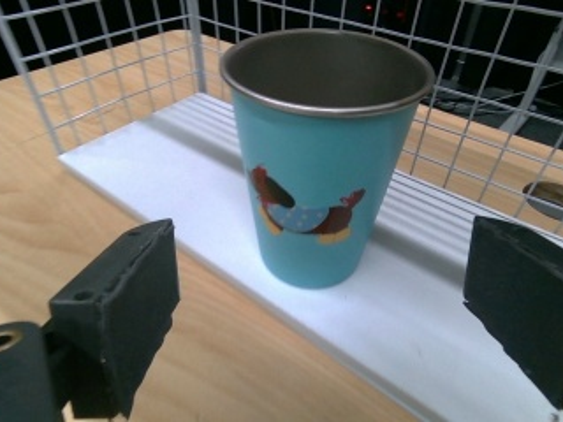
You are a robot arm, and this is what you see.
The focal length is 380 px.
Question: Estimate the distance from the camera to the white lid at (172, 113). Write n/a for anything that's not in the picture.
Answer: n/a

